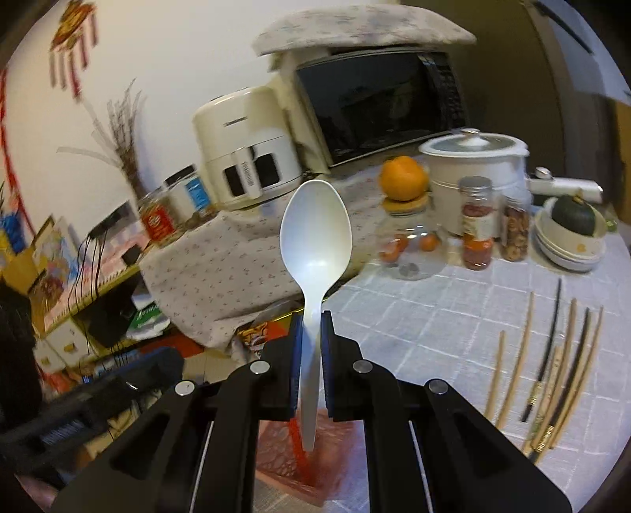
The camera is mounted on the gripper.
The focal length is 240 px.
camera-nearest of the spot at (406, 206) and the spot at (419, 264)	spot at (406, 206)
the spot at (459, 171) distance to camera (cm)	33.7
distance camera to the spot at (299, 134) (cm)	55.4
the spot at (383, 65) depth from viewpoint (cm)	41.0
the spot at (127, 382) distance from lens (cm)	9.1
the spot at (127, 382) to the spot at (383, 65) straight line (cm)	66.7
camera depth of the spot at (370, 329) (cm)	34.1
